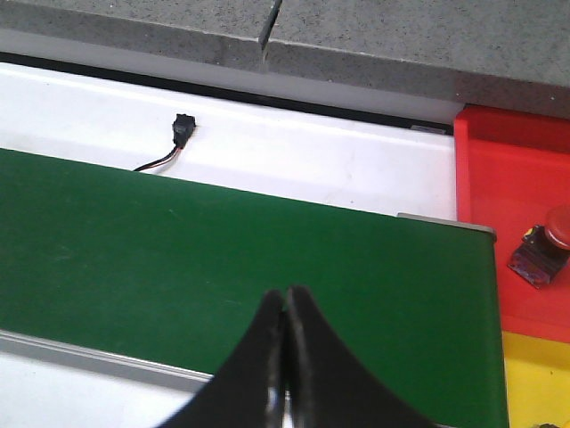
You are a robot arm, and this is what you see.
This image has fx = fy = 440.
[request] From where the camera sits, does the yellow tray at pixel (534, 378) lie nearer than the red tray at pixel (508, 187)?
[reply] yes
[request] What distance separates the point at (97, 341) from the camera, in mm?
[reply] 294 millimeters
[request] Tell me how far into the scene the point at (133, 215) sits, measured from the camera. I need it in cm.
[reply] 34.9 centimeters
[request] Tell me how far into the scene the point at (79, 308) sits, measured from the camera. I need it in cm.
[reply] 30.5 centimeters
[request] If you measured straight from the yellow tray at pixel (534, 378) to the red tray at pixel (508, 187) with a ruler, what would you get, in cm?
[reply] 19.6 centimeters
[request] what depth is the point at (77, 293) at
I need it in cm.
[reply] 31.2 centimeters
